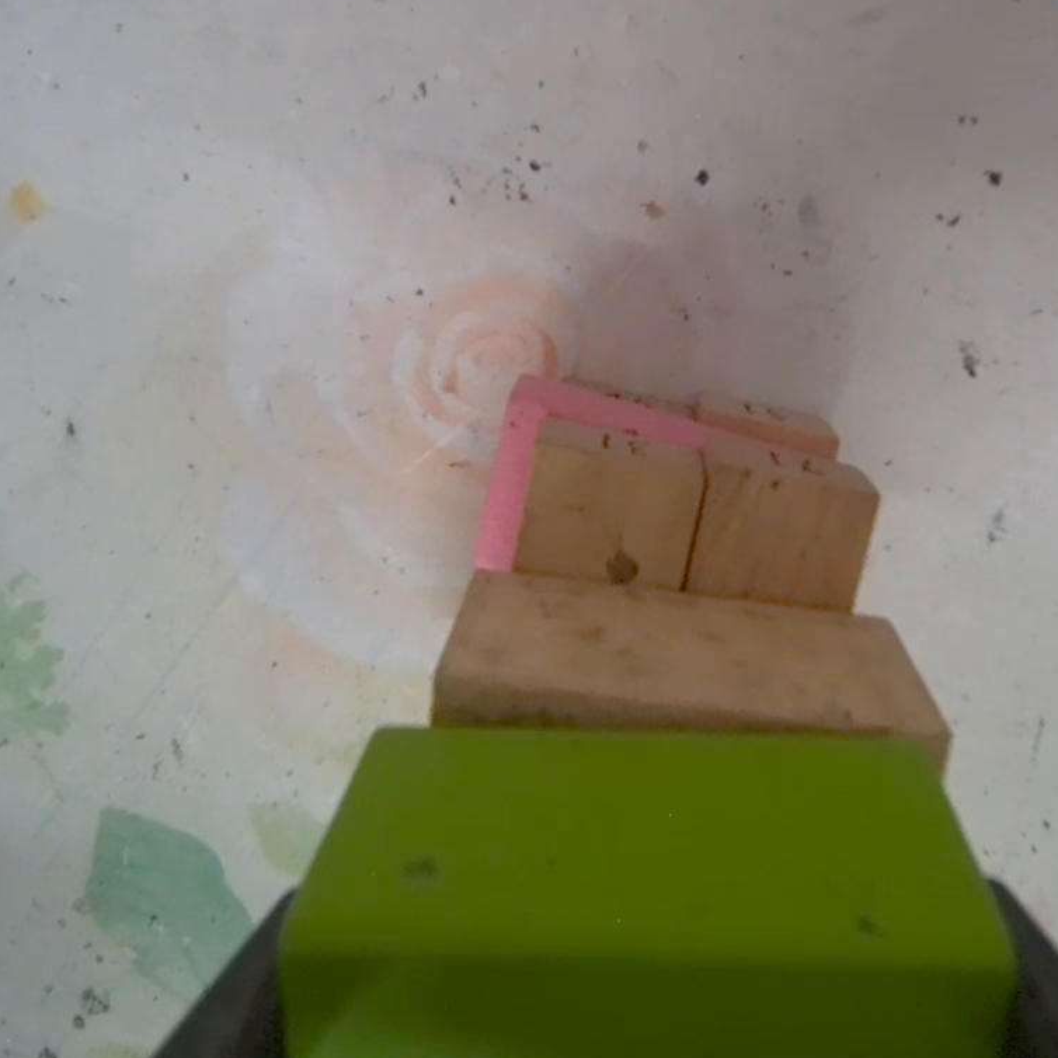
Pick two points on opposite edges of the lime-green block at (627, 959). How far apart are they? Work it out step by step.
Physical span ≈ 6.0 cm
Opposite edges: (279, 959), (1012, 959)
Span in pixels = 1012 - 279 = 733 px
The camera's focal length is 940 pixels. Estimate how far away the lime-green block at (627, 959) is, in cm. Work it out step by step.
Distance = focal length * physical span / span in pixels = 940 * 6.0 / 733 = 7.7 cm
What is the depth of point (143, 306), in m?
0.172
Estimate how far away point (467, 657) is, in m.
0.110
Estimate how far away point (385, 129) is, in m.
0.165
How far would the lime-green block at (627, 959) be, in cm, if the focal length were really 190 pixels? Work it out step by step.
Distance = focal length * physical span / span in pixels = 190 * 6.0 / 733 = 1.6 cm
